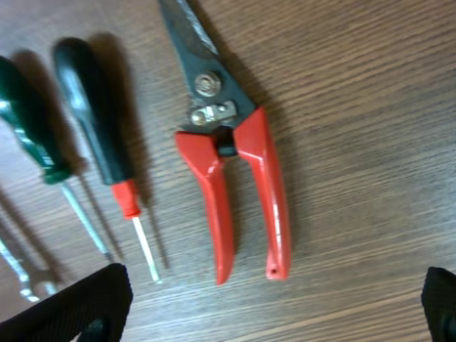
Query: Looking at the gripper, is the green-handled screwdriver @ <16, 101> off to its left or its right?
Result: Left
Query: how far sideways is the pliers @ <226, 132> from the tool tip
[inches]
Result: Left: 1.1 in
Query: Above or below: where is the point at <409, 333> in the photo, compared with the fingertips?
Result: Below
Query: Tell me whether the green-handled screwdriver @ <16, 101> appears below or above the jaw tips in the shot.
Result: Above
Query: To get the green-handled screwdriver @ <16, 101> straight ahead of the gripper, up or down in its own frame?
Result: Up
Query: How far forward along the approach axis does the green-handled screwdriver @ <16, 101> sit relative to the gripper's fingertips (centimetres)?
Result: 9.0 cm
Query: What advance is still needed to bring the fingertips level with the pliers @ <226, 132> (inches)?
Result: 3.4 in
